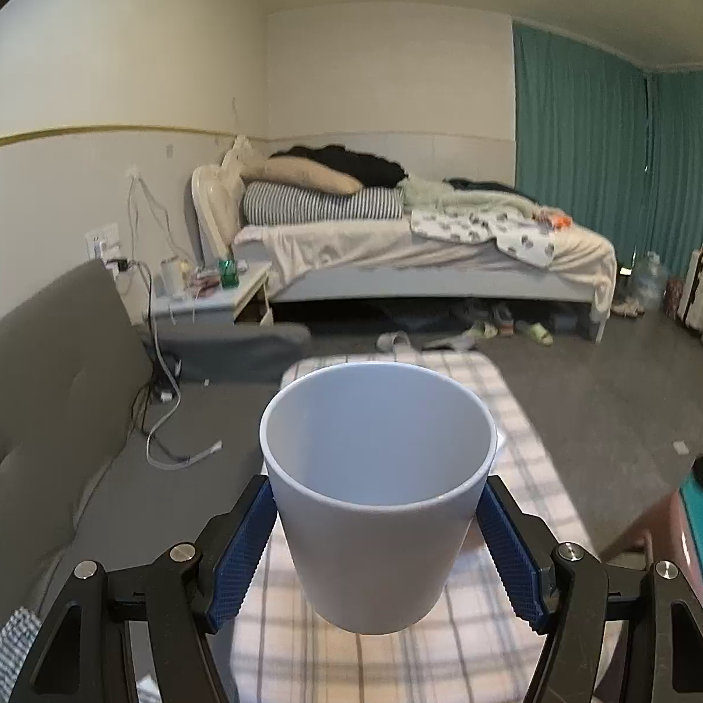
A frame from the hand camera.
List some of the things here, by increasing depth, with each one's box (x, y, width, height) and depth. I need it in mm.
white power cable: [127, 173, 71, 95], 1125 mm
white nightstand: [152, 262, 121, 63], 1431 mm
bed: [192, 145, 424, 197], 1564 mm
striped pillow: [242, 181, 161, 45], 1577 mm

